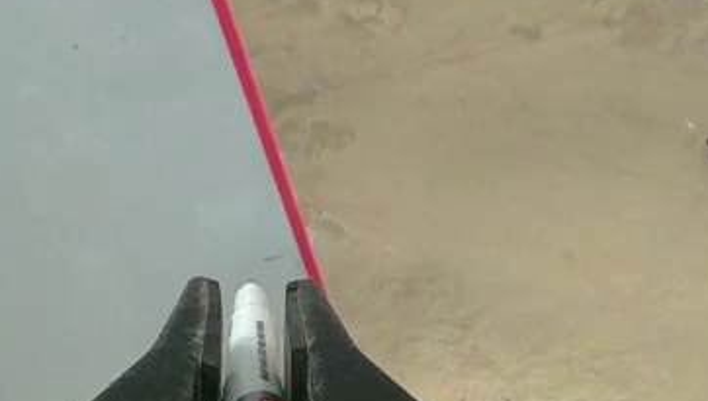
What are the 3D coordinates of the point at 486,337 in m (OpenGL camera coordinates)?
(0.074, -0.079, -0.501)

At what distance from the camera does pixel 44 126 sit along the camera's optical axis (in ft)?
1.192

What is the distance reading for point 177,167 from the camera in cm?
38.4

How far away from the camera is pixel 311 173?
594 mm

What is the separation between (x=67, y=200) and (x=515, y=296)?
267 millimetres

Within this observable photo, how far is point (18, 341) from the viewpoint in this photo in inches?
16.54

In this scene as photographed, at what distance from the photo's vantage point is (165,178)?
1.267 feet

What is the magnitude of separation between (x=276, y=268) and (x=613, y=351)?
0.197m

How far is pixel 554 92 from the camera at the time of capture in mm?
600

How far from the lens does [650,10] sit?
2.068 feet

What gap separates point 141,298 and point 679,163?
342 mm

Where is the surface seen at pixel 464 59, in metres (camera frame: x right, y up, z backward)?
(0.078, 0.102, -0.633)

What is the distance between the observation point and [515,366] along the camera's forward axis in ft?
1.600

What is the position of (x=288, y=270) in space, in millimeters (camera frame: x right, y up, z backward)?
(-34, -35, -423)

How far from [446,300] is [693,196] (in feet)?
0.531

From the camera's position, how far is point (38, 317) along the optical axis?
0.415 metres
